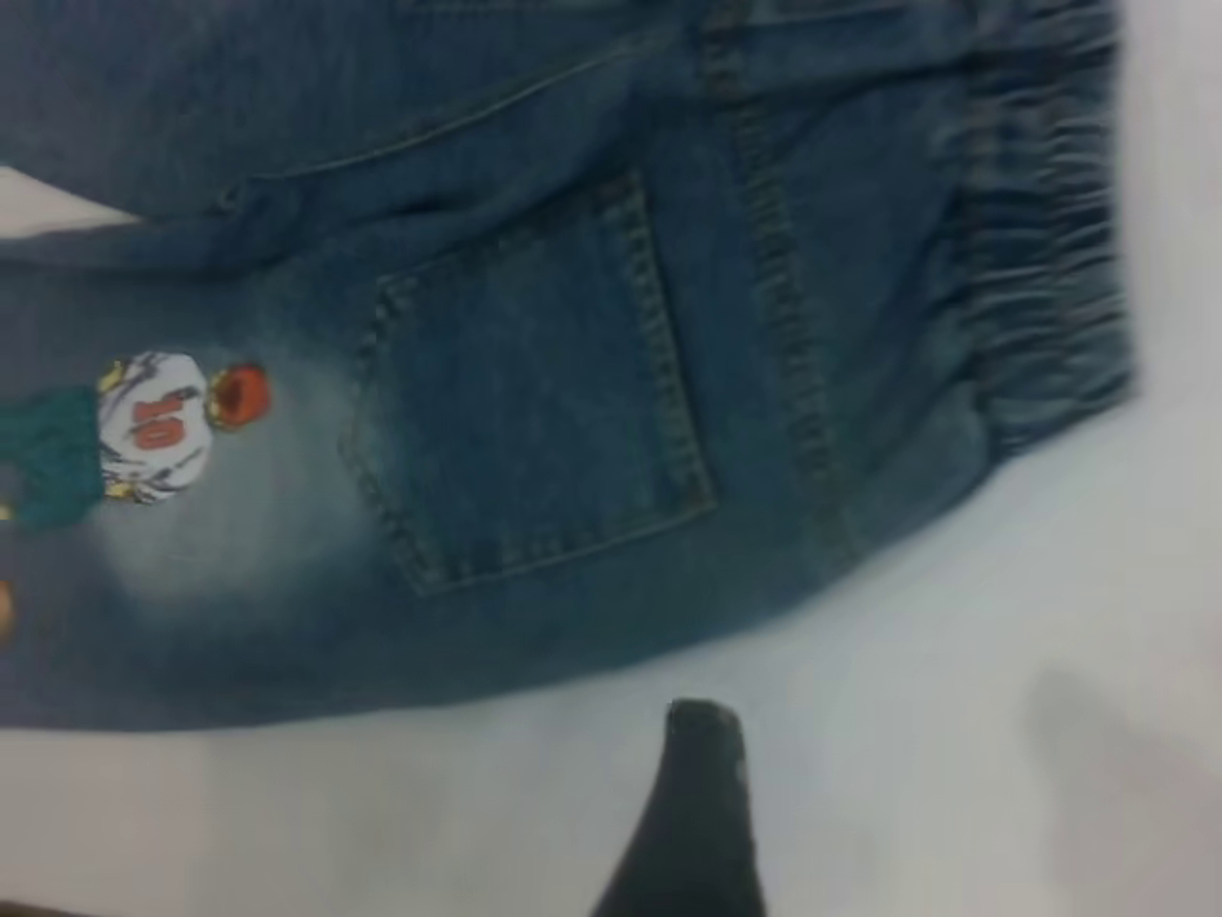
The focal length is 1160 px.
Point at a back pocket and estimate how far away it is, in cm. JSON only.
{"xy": [520, 438], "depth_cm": 40.2}
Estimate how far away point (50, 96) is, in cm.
52.8
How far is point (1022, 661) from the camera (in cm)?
33.8
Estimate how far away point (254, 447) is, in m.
0.458
